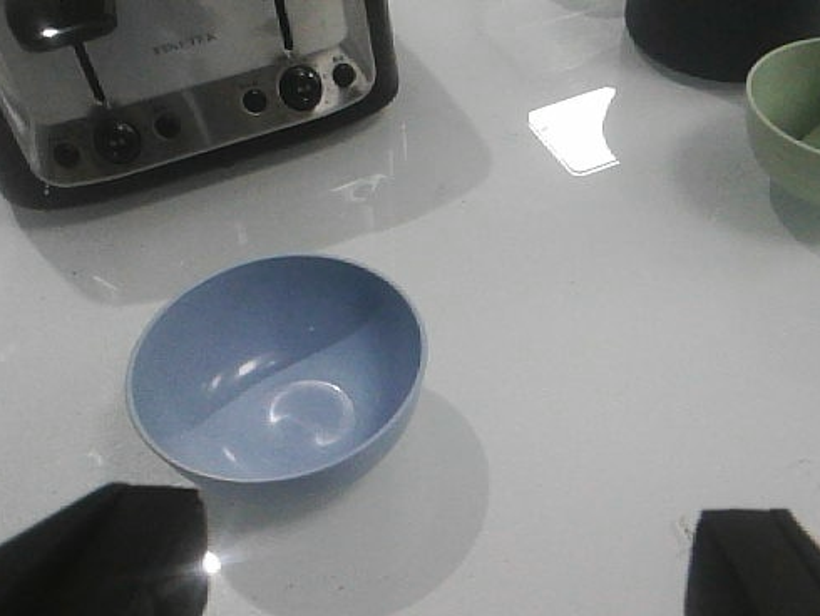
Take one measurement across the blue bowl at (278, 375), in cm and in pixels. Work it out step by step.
Real size ≈ 13.3 cm
Edge pixels: (129, 369), (422, 369)
Size in the image = 422 - 129 = 293 px
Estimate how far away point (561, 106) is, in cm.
58.6
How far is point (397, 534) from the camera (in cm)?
37.7
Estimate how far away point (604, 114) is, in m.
0.578
